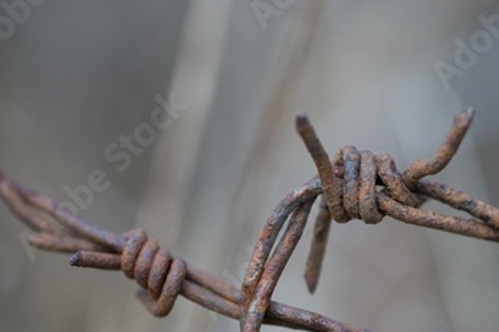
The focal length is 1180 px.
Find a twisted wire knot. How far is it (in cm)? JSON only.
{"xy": [143, 269], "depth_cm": 26.6}
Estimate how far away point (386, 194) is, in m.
0.25
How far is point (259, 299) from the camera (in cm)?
25.1
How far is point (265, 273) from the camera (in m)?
0.25
